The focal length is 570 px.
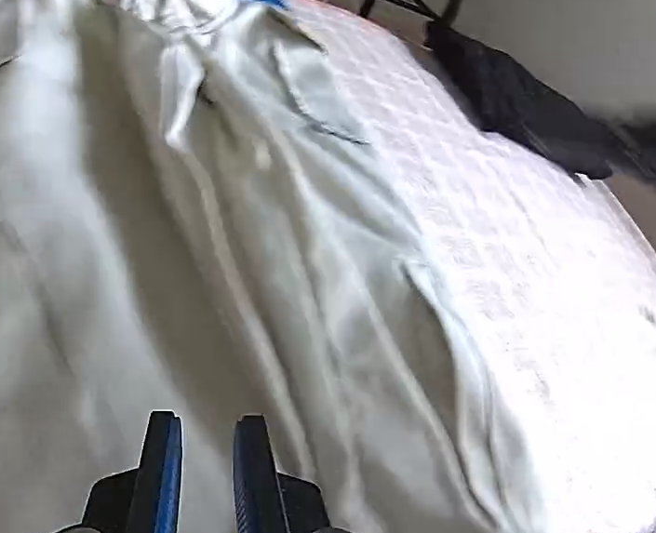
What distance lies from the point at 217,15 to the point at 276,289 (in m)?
0.244

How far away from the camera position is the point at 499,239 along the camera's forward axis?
460mm

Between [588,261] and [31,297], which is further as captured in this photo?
[588,261]

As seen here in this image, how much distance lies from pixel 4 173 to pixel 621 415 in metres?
0.434

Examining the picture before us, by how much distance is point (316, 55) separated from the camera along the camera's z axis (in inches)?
16.44

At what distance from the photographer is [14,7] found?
0.271 metres

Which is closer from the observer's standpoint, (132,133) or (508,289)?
(132,133)

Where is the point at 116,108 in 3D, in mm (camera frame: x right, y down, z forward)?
(-107, -84, 278)

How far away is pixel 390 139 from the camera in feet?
1.581

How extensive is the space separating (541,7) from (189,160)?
62.56 inches

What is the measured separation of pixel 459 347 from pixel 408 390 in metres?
0.044

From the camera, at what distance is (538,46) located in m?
1.511

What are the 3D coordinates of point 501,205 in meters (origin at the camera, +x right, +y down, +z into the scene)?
(0.161, -0.056, 0.514)

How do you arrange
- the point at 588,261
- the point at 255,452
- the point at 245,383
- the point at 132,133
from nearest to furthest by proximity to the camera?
the point at 255,452 < the point at 245,383 < the point at 132,133 < the point at 588,261

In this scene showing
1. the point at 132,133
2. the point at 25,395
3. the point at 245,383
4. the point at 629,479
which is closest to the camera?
the point at 25,395

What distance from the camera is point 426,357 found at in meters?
0.248

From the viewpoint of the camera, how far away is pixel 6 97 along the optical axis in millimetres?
233

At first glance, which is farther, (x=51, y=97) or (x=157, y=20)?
(x=157, y=20)

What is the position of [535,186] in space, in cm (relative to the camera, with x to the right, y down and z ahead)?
(23.4, -8.8, 61.0)

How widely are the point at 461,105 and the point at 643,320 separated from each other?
12.55 inches

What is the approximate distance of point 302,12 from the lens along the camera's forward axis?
2.041ft

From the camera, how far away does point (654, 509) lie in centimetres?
34.5

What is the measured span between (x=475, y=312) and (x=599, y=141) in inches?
5.99
